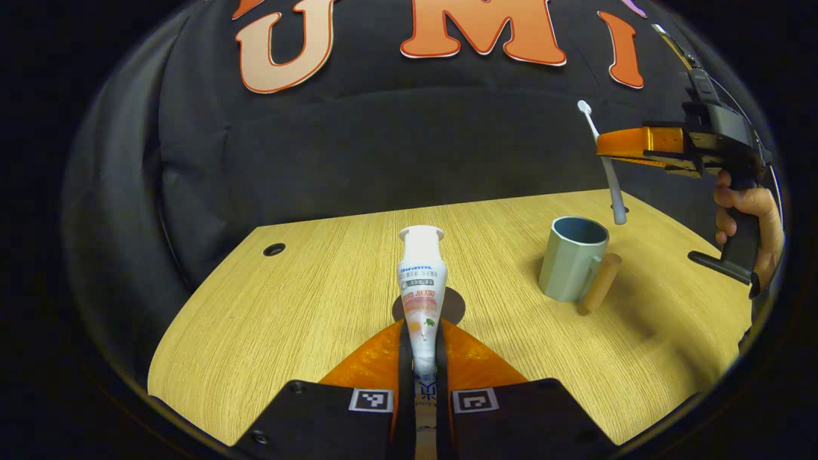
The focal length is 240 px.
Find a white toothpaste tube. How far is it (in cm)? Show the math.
Location: (421, 271)
Edges: (402, 301), (442, 304)
Size in pixels = √((442 - 402)² + (304 - 301)²) = 40 px
Actual size ≈ 2.3 cm
Depth = focal length · actual size / size in pixels = 240 · 2.3 / 40 = 13.8 cm
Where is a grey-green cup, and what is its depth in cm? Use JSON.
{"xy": [579, 235], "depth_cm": 29.1}
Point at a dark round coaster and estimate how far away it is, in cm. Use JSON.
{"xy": [451, 313], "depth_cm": 29.9}
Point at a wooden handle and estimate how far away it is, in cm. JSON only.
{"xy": [609, 261], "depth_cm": 20.3}
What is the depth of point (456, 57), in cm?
40.1
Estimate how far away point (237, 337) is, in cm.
24.9
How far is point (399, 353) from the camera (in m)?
0.098
